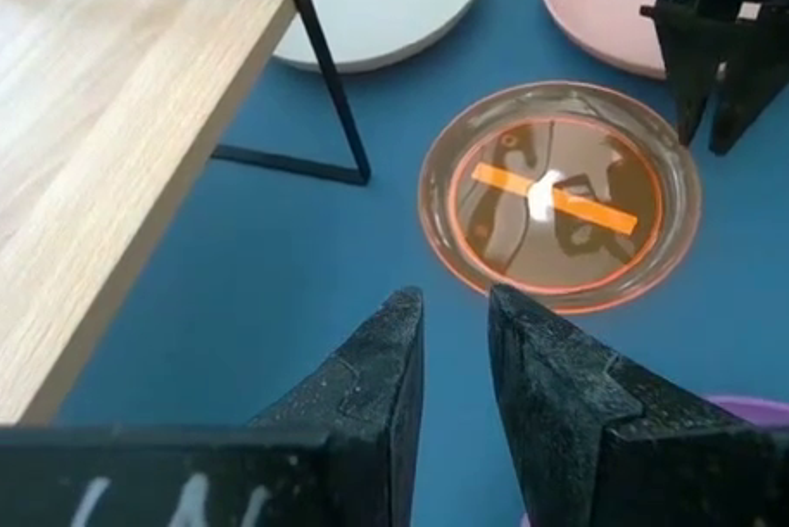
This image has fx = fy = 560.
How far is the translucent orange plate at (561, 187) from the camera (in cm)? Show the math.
Physical size ~ 16.0 cm
Edge pixels: (426, 158), (695, 230)
Size in pixels = sqrt((695 - 426)**2 + (230 - 158)**2) = 278 px
Depth = focal length * physical size / size in pixels = 560 * 16.0 / 278 = 32.2 cm
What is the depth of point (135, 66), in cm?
23.7
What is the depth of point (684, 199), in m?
0.32
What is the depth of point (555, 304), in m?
0.30
